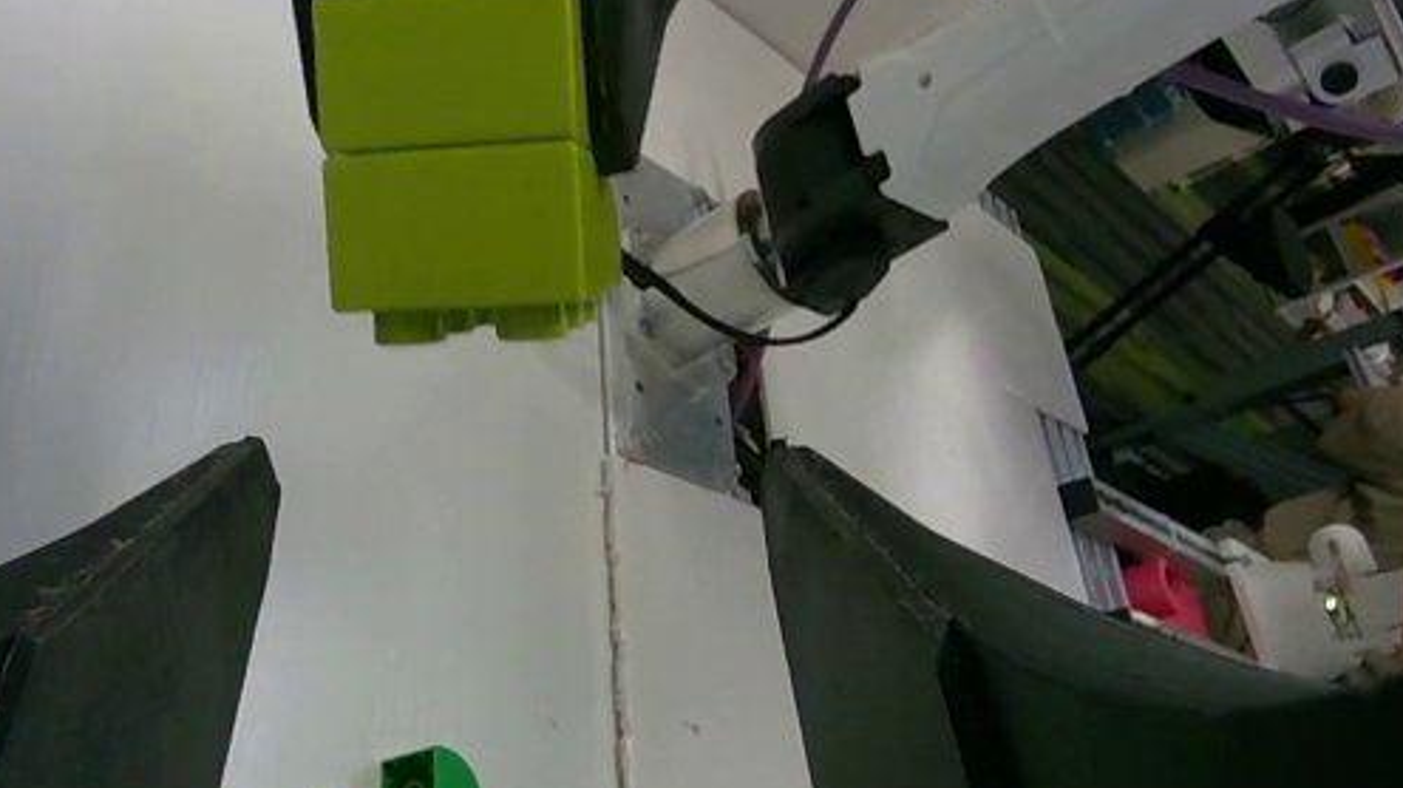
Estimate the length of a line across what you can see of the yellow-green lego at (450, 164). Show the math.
True size ≈ 3.3 cm
Endpoints: (323, 174), (591, 155)
Size in pixels = √((591 − 323)² + (174 − 155)²) = 269 px
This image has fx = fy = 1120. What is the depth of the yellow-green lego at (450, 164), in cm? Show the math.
Depth = focal length × true size / size in pixels = 1120 × 3.3 / 269 = 13.7 cm
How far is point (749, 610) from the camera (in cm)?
55.0
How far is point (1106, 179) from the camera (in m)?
4.405
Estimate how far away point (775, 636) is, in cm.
55.6
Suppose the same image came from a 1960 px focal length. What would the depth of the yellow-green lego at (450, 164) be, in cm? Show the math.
Depth = focal length × true size / size in pixels = 1960 × 3.3 / 269 = 24.0 cm
